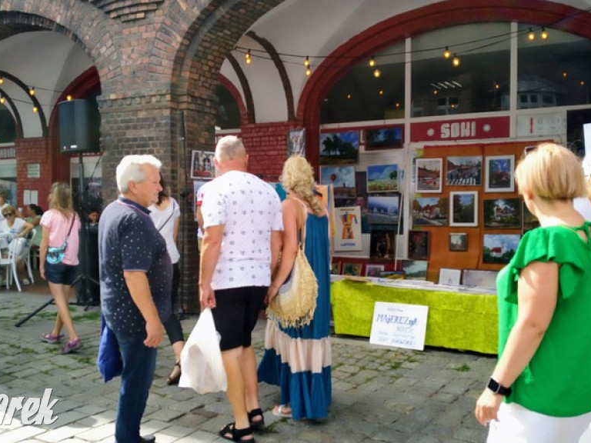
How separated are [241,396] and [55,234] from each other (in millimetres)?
3494

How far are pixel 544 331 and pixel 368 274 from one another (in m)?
7.89

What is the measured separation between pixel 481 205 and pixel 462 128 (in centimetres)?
124

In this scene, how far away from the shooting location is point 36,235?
1214 centimetres

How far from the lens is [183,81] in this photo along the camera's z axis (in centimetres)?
805

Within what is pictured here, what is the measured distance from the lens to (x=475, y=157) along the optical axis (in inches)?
359

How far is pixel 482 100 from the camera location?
30.2 feet

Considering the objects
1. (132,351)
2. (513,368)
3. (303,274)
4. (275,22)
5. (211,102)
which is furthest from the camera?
(275,22)

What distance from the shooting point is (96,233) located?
903 centimetres

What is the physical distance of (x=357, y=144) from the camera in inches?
406

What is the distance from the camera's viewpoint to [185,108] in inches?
317

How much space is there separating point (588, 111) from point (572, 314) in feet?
23.6

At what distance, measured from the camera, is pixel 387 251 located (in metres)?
9.97

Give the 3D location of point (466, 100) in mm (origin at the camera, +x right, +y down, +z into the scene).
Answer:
(2643, -1871, 9334)

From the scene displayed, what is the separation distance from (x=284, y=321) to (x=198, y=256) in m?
4.23

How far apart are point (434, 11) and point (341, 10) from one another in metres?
1.47

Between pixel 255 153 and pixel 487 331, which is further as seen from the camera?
pixel 255 153

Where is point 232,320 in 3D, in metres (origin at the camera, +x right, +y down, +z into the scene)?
(-0.39, 0.61, 3.82)

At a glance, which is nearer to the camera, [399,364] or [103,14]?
[399,364]

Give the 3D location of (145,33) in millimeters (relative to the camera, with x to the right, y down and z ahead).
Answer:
(-1965, -2464, 8139)

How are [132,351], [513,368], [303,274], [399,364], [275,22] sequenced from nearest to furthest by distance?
[513,368]
[132,351]
[303,274]
[399,364]
[275,22]

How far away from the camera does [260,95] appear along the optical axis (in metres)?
11.0

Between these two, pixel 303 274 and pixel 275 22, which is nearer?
pixel 303 274
